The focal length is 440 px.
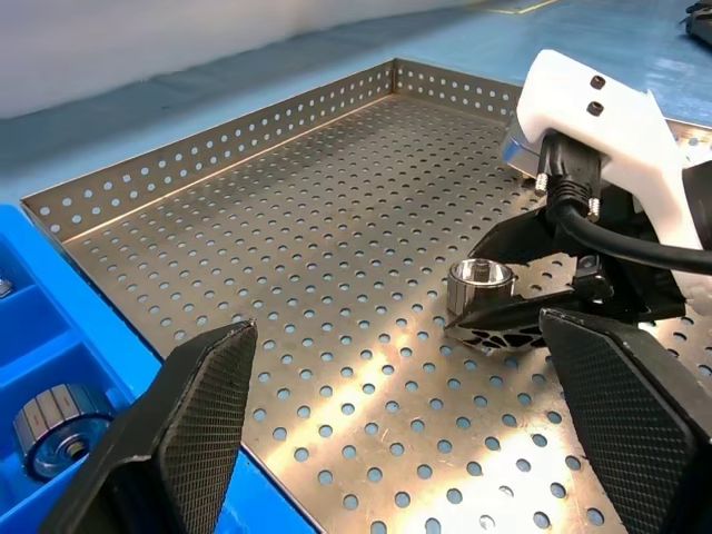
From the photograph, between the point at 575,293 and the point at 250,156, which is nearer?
the point at 575,293

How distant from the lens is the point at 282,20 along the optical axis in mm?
687

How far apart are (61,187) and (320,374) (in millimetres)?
222

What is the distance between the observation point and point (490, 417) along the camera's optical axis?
197 mm

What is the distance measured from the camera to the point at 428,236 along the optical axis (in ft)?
0.98

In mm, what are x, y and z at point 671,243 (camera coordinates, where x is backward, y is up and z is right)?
(-148, 10, 108)

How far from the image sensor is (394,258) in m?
0.28

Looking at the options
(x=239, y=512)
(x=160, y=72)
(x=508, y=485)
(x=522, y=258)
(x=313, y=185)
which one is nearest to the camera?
(x=239, y=512)

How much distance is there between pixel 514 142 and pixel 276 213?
206 millimetres

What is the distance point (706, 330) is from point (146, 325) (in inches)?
12.12

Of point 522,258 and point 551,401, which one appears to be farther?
point 522,258

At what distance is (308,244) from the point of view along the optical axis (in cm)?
29.8

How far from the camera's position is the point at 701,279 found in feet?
0.48

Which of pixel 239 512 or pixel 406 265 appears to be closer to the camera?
pixel 239 512

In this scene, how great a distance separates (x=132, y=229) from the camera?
31.8 cm

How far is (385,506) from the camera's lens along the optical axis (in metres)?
0.17

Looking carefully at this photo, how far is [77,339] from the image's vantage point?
0.19 meters

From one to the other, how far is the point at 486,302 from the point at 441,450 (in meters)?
0.08

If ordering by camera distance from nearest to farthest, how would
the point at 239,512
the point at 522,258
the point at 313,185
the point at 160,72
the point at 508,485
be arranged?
the point at 239,512, the point at 508,485, the point at 522,258, the point at 313,185, the point at 160,72

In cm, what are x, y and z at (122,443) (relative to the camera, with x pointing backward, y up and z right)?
(-6.1, -2.4, -3.3)

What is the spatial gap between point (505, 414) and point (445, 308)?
0.225ft

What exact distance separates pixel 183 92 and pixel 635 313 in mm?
536

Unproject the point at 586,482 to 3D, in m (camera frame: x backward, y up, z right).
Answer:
(-0.173, -0.085, 0.093)
